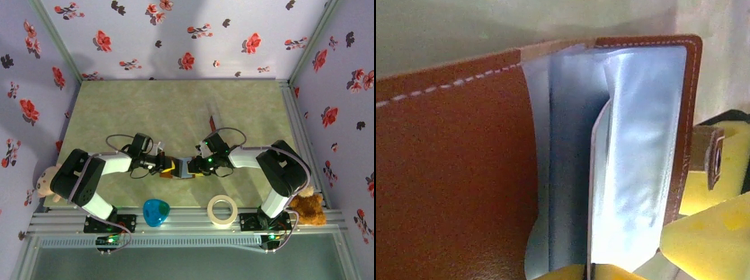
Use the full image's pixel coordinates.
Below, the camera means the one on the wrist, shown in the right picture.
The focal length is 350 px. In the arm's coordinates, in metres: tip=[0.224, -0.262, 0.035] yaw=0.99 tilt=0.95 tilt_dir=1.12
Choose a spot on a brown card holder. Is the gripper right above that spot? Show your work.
Brown card holder: pixel (414, 206)
Going straight down, the gripper lands at: (532, 233)
Offset right in the picture ≈ -0.033 m
Offset up in the picture ≈ 0.027 m
Picture right, in the arm's axes = (cos(yaw), sin(yaw)) = (cos(0.99), sin(0.99)) = (0.549, 0.836)
Picture up, in the arm's axes = (-sin(yaw), cos(yaw)) = (-0.836, 0.549)
Move = offset right * picture right + offset up * picture up = -0.033 * (0.549, 0.836) + 0.027 * (-0.836, 0.549) = (-0.041, -0.013) m
Goal = tip + move = (0.224, -0.262) + (-0.041, -0.013) = (0.183, -0.275) m
Length of the move = sqrt((-0.041)^2 + (-0.013)^2) = 0.043 m
Lined up (within 0.02 m)? 0.043 >= 0.02, so no
